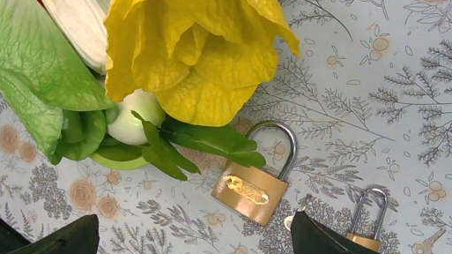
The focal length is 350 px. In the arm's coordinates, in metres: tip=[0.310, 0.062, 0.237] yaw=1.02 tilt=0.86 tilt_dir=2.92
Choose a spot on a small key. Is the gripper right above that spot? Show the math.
Small key: at (423, 246)
Spot straight below the gripper: (272, 183)
Gap right in the image ≈ 0.136 m
Gap up in the image ≈ -0.055 m
Image right, in the arm's axes = (cos(yaw), sin(yaw)) = (cos(1.02), sin(1.02)) = (0.523, 0.852)
Image up, in the arm's axes = (-sin(yaw), cos(yaw)) = (-0.852, 0.523)
Move = gap right × image right + gap up × image up = 0.136 × (0.523, 0.852) + (-0.055) × (-0.852, 0.523) = (0.118, 0.087) m
New position = tip + move = (0.310, 0.062) + (0.118, 0.087) = (0.428, 0.149) m
Length of the move = √(0.118² + 0.087²) = 0.147 m
Lined up (within 0.02 m)? 0.147 ≥ 0.02, so no
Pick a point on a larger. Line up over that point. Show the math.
Larger: at (248, 190)
Spot straight below the gripper: (272, 183)
Gap right in the image ≈ -0.024 m
Gap up in the image ≈ -0.008 m
Image right, in the arm's axes = (cos(yaw), sin(yaw)) = (cos(1.02), sin(1.02)) = (0.523, 0.852)
Image up, in the arm's axes = (-sin(yaw), cos(yaw)) = (-0.852, 0.523)
Move = gap right × image right + gap up × image up = -0.024 × (0.523, 0.852) + (-0.008) × (-0.852, 0.523) = (-0.006, -0.025) m
New position = tip + move = (0.310, 0.062) + (-0.006, -0.025) = (0.304, 0.037) m
Length of the move = √((-0.006)² + (-0.025)²) = 0.026 m
Lined up before moving (within 0.02 m)? 0.026 ≥ 0.02, so no
